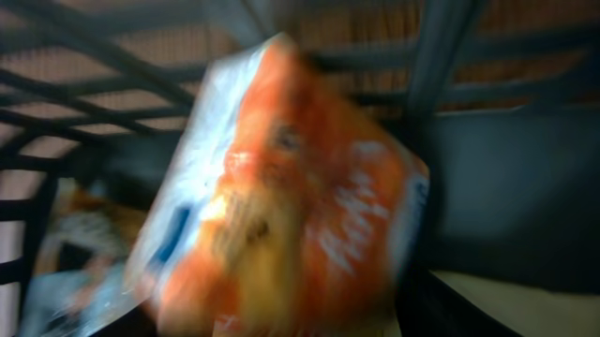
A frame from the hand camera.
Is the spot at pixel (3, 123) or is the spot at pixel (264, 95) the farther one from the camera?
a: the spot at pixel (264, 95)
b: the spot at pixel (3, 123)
b
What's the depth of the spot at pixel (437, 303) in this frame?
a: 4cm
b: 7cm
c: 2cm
b
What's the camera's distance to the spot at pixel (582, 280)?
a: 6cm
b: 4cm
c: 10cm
c
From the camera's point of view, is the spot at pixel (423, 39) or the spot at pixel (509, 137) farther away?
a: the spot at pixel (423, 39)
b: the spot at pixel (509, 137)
b
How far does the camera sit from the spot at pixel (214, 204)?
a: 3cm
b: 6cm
b
